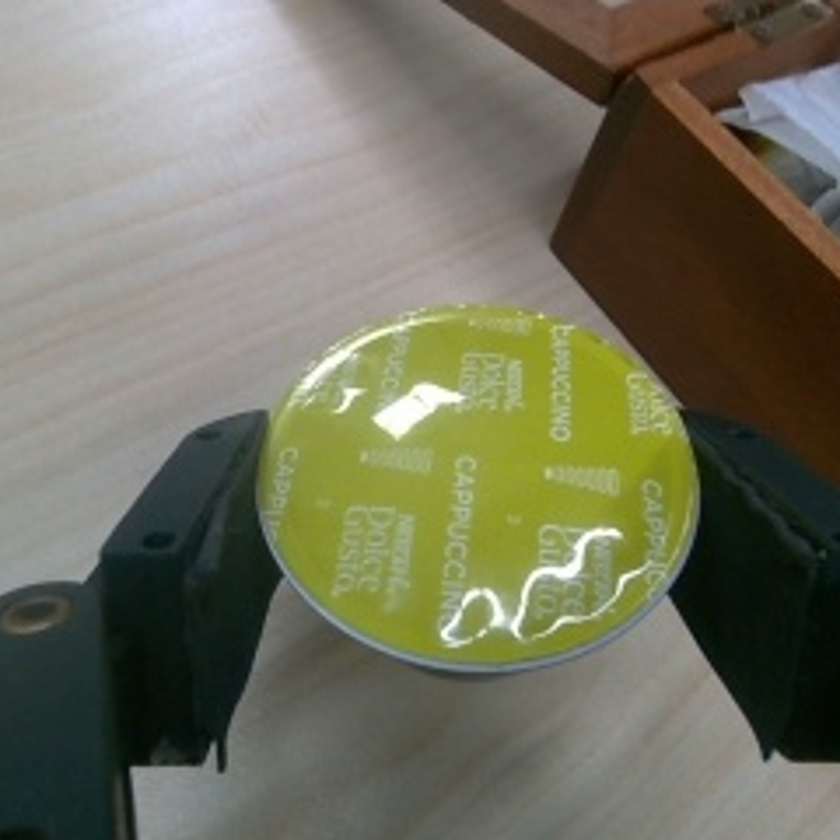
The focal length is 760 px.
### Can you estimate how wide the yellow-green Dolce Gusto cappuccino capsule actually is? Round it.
2 inches

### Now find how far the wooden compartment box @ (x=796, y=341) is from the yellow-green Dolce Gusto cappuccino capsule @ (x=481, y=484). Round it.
3 inches

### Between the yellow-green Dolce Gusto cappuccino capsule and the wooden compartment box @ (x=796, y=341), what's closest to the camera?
the yellow-green Dolce Gusto cappuccino capsule

